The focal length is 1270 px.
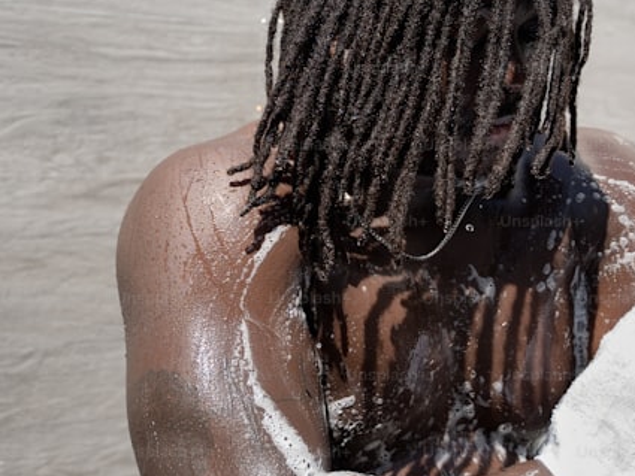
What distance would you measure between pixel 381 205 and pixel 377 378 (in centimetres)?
14

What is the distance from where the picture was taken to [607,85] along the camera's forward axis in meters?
2.31

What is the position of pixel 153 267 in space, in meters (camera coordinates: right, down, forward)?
(-0.13, 0.02, 1.01)

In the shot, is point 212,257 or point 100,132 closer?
point 212,257

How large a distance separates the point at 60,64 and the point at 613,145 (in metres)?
0.85

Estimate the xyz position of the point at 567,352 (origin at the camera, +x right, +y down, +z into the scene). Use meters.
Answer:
(0.21, 0.10, 1.08)

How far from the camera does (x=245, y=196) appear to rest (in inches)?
40.3

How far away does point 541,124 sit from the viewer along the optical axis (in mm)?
1044

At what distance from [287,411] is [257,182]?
0.18 m

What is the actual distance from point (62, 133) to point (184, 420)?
0.89 meters

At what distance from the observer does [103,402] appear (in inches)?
71.3

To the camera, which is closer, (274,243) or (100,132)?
(274,243)

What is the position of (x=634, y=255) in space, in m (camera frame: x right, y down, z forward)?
(0.28, 0.02, 1.10)

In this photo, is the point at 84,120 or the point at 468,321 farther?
the point at 84,120

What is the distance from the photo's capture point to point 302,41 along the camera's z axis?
102 cm

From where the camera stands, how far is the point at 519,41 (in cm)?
100

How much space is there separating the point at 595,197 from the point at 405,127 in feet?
0.75

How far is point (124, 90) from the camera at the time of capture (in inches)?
71.3

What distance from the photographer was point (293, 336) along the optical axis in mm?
990

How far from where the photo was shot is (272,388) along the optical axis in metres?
0.95

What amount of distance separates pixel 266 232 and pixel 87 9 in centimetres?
87
